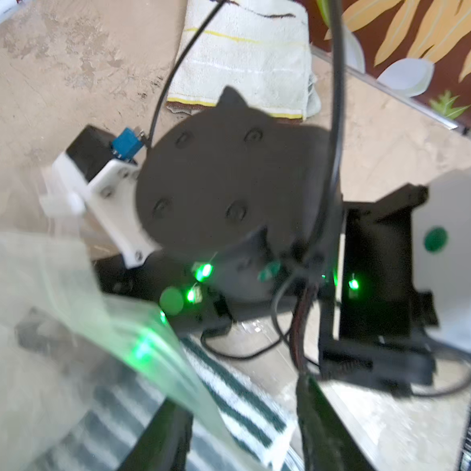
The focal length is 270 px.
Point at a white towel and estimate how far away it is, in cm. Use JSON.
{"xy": [249, 52], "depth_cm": 35.7}
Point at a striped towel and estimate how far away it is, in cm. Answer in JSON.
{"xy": [126, 420], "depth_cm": 23.1}
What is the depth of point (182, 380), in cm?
8.8
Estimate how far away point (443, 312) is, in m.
0.10
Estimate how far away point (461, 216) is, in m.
0.10
